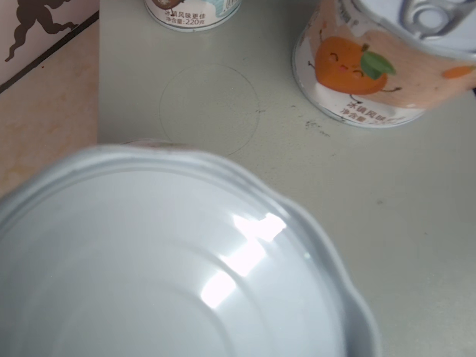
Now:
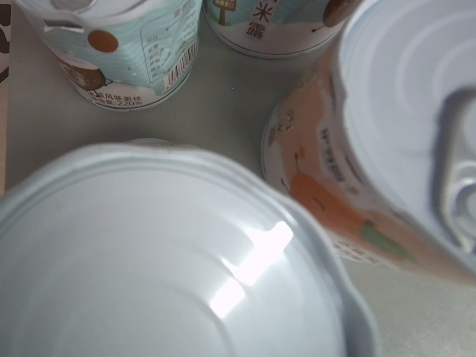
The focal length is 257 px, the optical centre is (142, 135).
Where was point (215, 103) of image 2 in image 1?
[259, 27]
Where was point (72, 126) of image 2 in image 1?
[148, 41]
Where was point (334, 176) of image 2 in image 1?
[344, 20]
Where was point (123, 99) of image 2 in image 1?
[192, 17]
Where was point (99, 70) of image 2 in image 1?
out of view
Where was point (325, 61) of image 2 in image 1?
out of view
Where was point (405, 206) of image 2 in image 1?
[384, 17]
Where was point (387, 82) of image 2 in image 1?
out of view
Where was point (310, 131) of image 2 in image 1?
[331, 6]
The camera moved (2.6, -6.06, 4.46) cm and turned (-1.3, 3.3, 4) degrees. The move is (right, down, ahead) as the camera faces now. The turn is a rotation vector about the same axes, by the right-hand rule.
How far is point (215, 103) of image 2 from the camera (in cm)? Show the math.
Same point in image 1: (259, 27)
Lens distortion: small, but non-square pixels can throw off triangulation
Depth by eye ≈ 12.7 cm
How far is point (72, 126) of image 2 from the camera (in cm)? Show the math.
Same point in image 1: (148, 41)
Lens distortion: small, but non-square pixels can throw off triangulation
Depth by eye ≈ 13.4 cm
